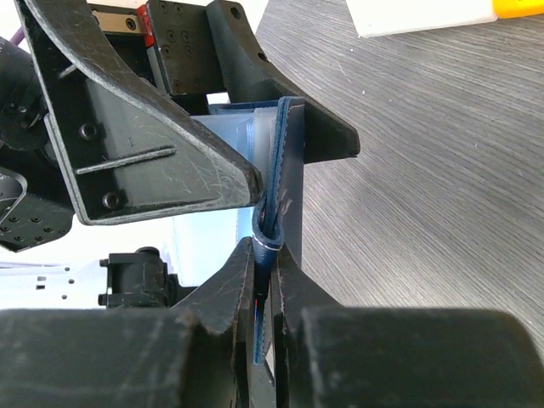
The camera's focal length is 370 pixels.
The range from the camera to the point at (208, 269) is 163mm.
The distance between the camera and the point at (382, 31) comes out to 295mm.
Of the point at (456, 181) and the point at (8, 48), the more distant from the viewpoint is the point at (456, 181).
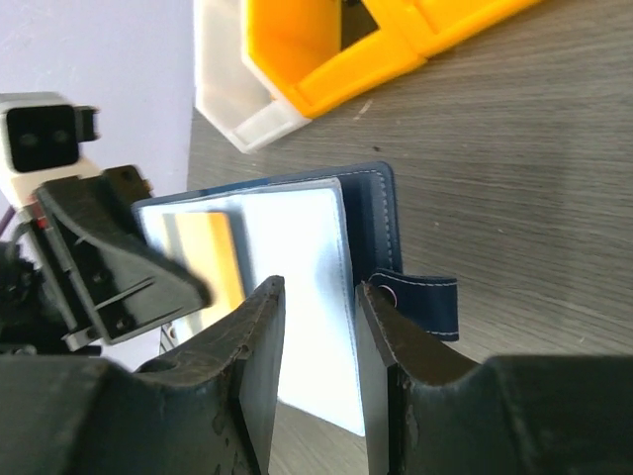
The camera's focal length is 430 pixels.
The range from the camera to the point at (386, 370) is 72mm.
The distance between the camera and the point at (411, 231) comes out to 282mm.
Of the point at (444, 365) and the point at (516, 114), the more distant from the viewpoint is the point at (516, 114).
